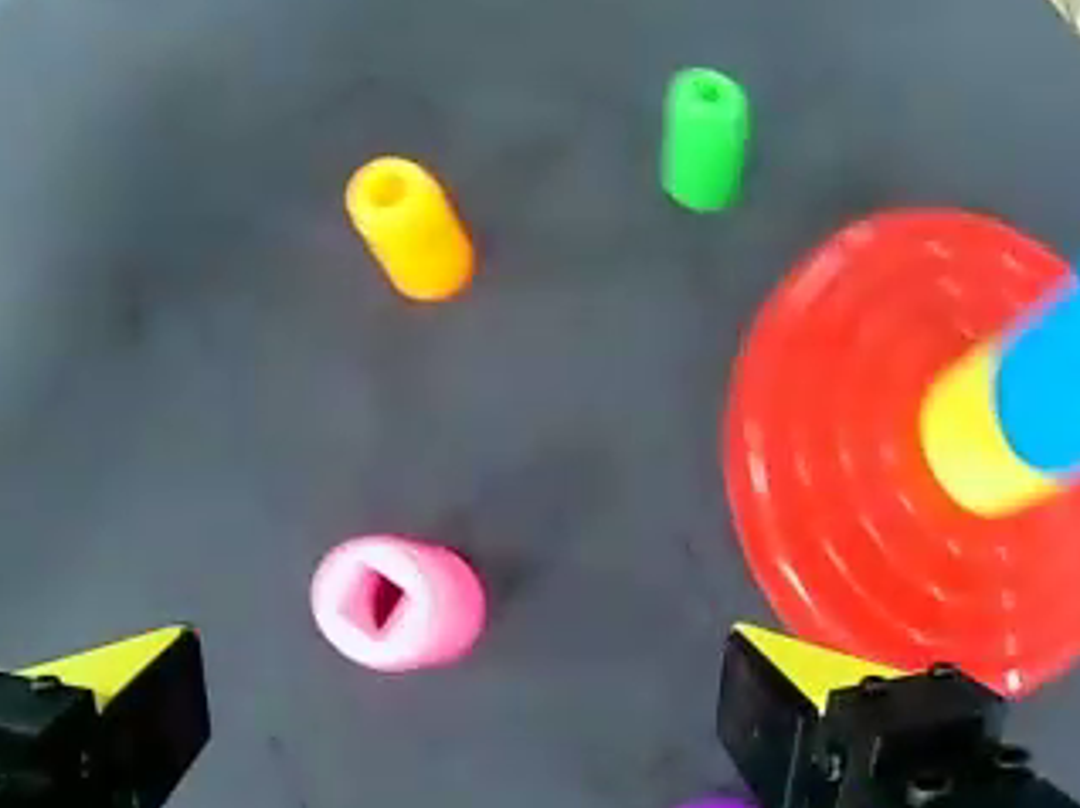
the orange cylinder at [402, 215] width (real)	31 millimetres
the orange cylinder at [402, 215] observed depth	221 millimetres
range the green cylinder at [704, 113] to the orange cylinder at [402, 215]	103 millimetres
